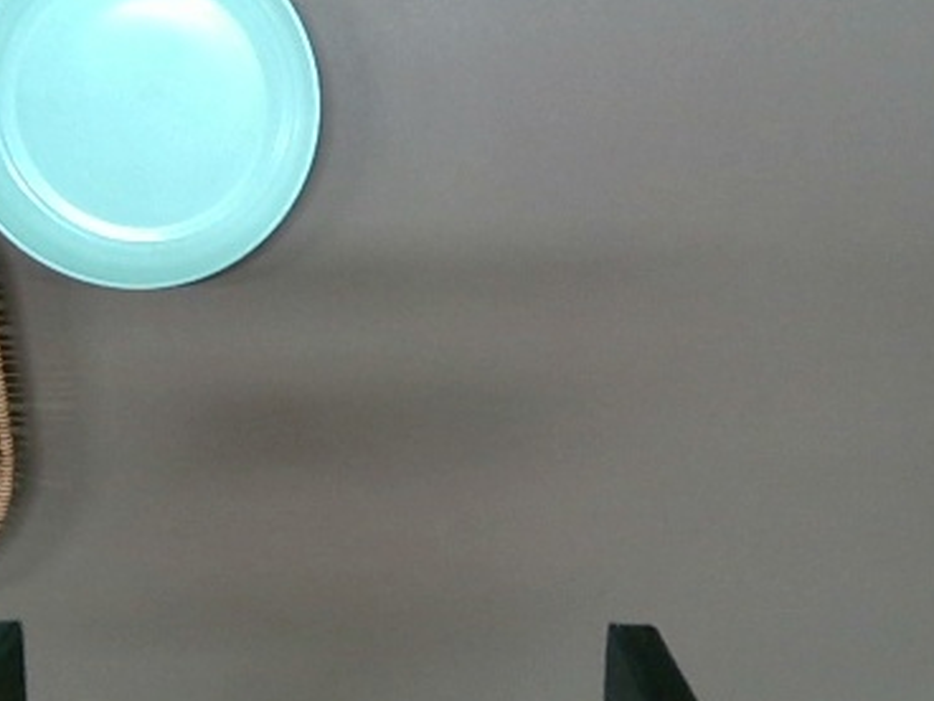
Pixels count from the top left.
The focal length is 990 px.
In the image, to point at the plate at (128, 72), up or down for the end effector?
up

Distance of the plate at (128, 72) from the lens?
52.9 cm

Lateral offset, tool tip to the plate at (128, 72)?
left by 12.7 cm

